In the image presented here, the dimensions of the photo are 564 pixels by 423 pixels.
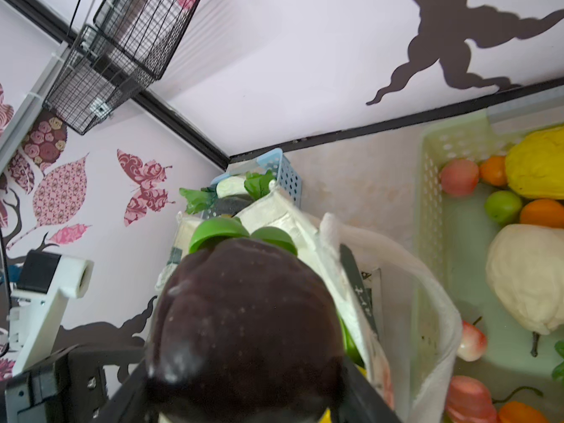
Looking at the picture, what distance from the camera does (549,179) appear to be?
0.968ft

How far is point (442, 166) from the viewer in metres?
0.385

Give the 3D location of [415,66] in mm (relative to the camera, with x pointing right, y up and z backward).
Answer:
(193, 203, -448)

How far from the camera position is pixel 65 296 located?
0.709 feet

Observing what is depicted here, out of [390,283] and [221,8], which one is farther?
[221,8]

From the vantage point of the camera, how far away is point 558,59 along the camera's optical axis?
1.283ft

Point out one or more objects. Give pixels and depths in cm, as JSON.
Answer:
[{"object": "dark fruit", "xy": [245, 337], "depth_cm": 7.4}]

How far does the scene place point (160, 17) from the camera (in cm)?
47.3

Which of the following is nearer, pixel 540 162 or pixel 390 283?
pixel 540 162

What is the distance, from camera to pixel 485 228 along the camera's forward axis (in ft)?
1.147

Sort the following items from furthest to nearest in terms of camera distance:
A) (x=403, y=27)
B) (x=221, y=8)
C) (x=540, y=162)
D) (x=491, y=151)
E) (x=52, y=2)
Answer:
(x=52, y=2), (x=221, y=8), (x=403, y=27), (x=491, y=151), (x=540, y=162)

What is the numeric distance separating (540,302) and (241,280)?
294 millimetres

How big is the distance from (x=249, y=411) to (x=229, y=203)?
485 mm

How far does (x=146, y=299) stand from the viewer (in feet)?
2.266

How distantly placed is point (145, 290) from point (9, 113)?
460mm

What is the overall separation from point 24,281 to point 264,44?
1.511 ft

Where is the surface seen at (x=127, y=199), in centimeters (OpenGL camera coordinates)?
(-38.3, 2.7, -65.3)

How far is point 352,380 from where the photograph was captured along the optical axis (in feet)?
0.265
